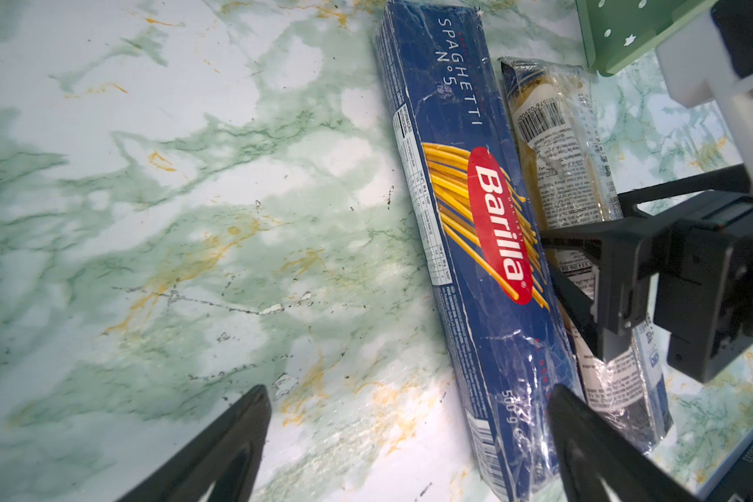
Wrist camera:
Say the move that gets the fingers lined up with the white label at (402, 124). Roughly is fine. Right: 0 cm, then up: 7 cm.
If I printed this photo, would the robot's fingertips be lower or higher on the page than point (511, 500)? Higher.
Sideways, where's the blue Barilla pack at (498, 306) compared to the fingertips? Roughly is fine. Right: 5 cm.
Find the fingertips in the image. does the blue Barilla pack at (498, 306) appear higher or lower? Higher.
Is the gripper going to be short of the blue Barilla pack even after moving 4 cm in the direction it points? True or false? True.
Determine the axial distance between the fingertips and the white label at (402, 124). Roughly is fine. 12 cm.
